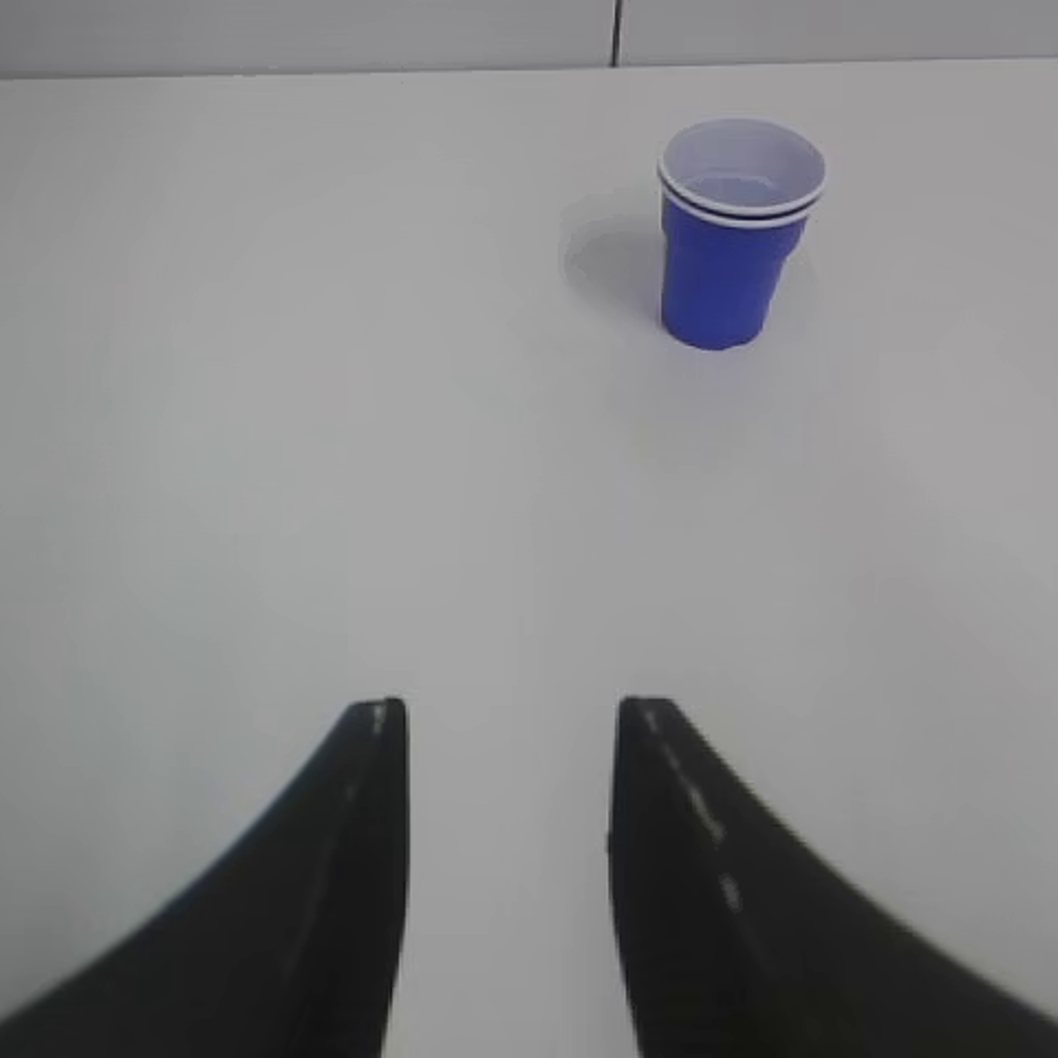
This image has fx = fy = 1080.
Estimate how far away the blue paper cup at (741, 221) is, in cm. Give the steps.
Real size ≈ 10.2 cm
Edge pixels: (741, 120), (741, 342)
Size in the image = 342 - 120 = 222 px
Depth = focal length * real size / size in the image = 1080 * 10.2 / 222 = 49.6 cm
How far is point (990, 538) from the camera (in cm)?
44.8
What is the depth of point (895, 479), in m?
0.470
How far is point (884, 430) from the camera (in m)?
0.488
